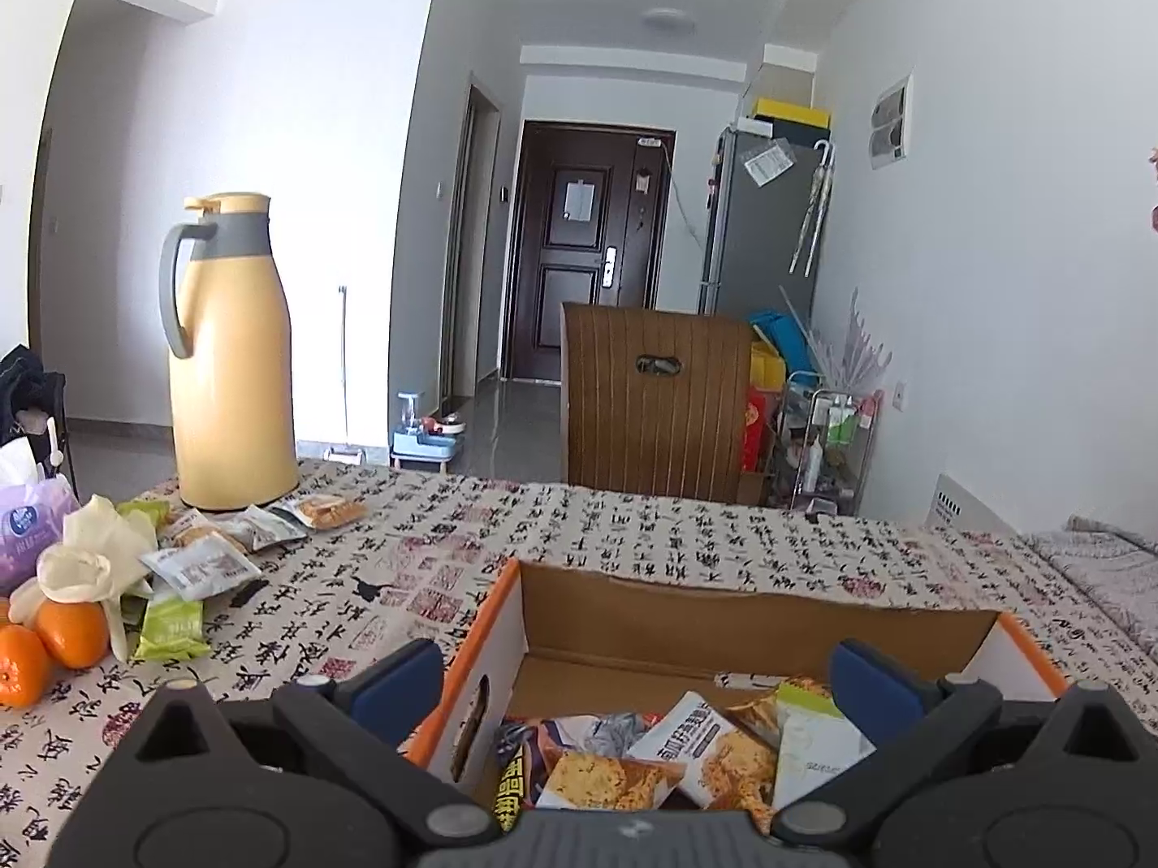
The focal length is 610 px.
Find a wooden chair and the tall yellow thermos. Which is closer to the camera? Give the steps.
Wooden chair: at (658, 405), depth ≈ 117.4 cm
Tall yellow thermos: at (231, 356), depth ≈ 46.2 cm
Compare the depths: 46.2 < 117.4
Answer: tall yellow thermos
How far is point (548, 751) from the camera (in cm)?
25.3
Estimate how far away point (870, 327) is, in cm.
213.2
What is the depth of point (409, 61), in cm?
203.1
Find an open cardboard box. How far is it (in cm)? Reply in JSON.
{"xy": [754, 610], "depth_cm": 35.6}
